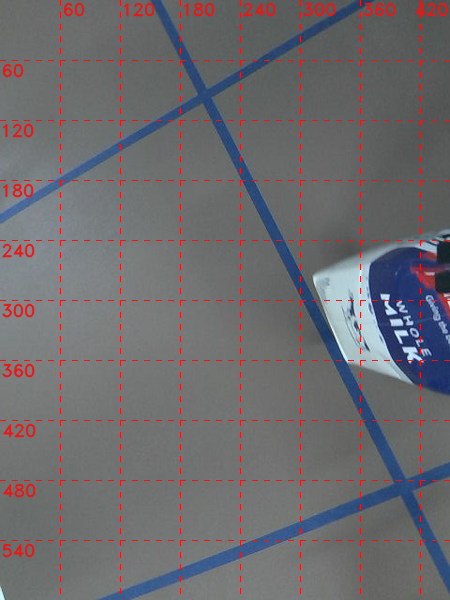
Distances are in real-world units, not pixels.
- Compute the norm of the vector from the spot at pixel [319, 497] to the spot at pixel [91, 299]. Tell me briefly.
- 28.0 centimeters or so.
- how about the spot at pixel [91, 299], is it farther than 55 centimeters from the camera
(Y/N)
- N
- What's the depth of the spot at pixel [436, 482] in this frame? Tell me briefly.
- 35.0 centimeters from the camera.
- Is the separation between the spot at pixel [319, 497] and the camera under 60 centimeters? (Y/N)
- Y
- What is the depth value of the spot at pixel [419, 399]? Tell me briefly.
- Somewhere near 35.8 centimeters.
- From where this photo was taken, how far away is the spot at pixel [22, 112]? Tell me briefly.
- Roughly 47.6 centimeters.
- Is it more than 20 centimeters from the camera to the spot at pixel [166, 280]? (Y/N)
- Y
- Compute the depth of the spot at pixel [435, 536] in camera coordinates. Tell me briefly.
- About 34.6 centimeters from the camera.
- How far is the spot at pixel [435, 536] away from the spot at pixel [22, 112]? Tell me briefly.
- Around 57.0 centimeters.
